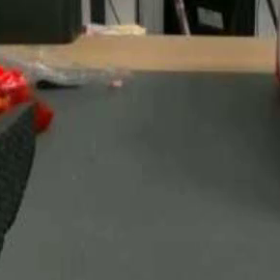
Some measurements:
- The spot at pixel 49,159 — depth, in mm? No need to be exact. Spell it out.
- Three hundred sixty-six millimetres.
- Looking at this photo, would you say the spot at pixel 214,154 is nearer to the camera than the spot at pixel 262,68?
- Yep.
- Which of the spot at pixel 140,95 and the spot at pixel 44,195 is at the greater distance from the camera?
- The spot at pixel 140,95.
- If I'm looking through this camera, how far away is the spot at pixel 143,45, in mm? No need to be exact. Spell it out.
- Seven hundred sixty-seven millimetres.
- How far back from the lens is the spot at pixel 44,9, in mm? No need to be exact. Spell it out.
- Seven hundred sixty-one millimetres.
